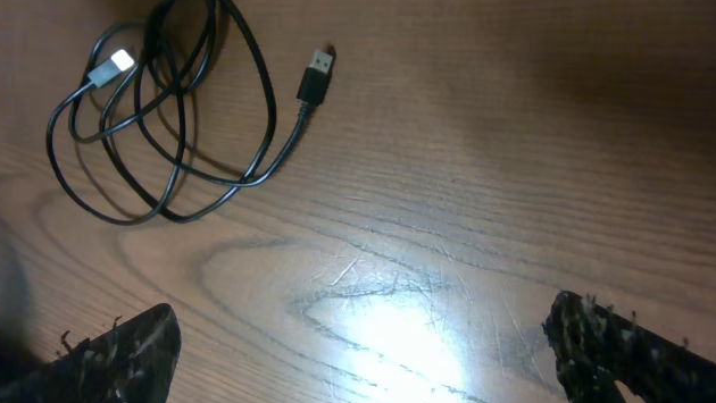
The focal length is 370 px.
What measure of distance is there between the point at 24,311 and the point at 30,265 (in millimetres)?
52

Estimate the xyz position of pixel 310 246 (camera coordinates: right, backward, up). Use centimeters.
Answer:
(-3.2, -25.2, -3.1)

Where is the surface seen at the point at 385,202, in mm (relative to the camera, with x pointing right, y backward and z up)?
(17, -231, -1)

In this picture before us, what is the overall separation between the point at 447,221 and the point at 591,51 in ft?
0.377

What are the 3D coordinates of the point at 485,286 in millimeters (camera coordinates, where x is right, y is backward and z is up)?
(74, -213, -49)

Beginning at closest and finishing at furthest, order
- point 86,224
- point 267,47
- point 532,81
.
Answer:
point 532,81 → point 267,47 → point 86,224

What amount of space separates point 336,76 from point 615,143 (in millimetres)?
161

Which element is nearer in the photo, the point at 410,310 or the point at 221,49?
the point at 410,310

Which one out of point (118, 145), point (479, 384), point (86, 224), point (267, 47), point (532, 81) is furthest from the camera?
point (86, 224)

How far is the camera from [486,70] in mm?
206

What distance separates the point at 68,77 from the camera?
328mm

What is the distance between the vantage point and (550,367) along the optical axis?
0.204 metres

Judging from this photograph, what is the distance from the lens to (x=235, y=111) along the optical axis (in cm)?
26.6

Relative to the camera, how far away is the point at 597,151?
0.189 metres

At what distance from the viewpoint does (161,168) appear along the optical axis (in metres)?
0.295

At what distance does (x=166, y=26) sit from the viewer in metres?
0.284

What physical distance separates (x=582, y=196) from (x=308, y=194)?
16.1 cm

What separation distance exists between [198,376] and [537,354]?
0.253 m

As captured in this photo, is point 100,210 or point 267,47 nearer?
point 267,47

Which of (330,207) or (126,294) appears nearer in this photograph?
(330,207)

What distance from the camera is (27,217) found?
1.192 ft

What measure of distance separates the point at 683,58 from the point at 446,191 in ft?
0.417

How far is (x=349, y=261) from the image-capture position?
242mm
